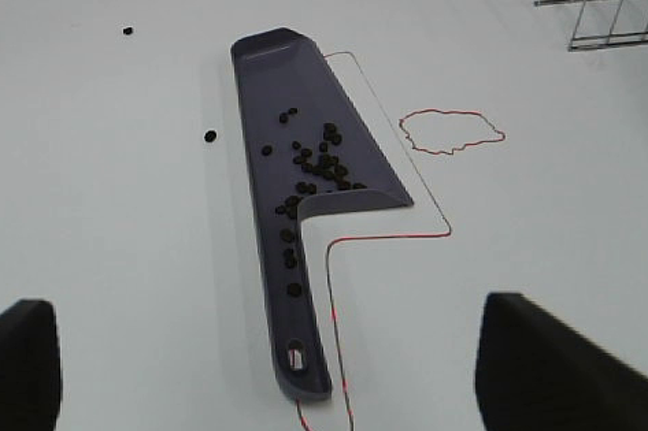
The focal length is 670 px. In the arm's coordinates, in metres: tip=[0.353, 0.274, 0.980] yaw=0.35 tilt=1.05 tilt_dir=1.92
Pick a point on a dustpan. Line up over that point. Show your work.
Dustpan: at (291, 266)
Where the gripper would land: below the picture
Error right in the picture ≈ 0.024 m
Error up in the picture ≈ 0.172 m
Picture right, in the arm's axes = (cos(yaw), sin(yaw)) = (cos(0.35), sin(0.35)) = (0.939, 0.343)
Picture up, in the arm's axes = (-sin(yaw), cos(yaw)) = (-0.343, 0.939)
Move = error right * picture right + error up * picture up = 0.024 * (0.939, 0.343) + 0.172 * (-0.343, 0.939) = (-0.036, 0.170) m
Target = tip + move = (0.353, 0.274) + (-0.036, 0.170) = (0.317, 0.444) m
Length of the move = sqrt((-0.036)^2 + 0.170^2) = 0.174 m
Already lined up (within 0.02 m)? 0.174 >= 0.02, so no
